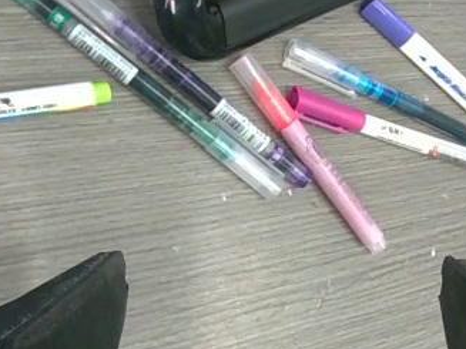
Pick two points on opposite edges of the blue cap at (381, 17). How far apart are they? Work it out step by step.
True size ≈ 3.1 cm
Opposite edges: (365, 2), (407, 41)
Size in the image = sqrt((407 - 365)^2 + (41 - 2)^2) = 57 px
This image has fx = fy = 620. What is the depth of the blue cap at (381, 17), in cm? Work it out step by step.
Distance = focal length * true size / size in the image = 620 * 3.1 / 57 = 33.7 cm
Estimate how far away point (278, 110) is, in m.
0.289
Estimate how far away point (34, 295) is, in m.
0.114
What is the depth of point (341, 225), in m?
0.313
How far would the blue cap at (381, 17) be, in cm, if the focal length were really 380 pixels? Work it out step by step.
Distance = focal length * true size / size in the image = 380 * 3.1 / 57 = 20.7 cm
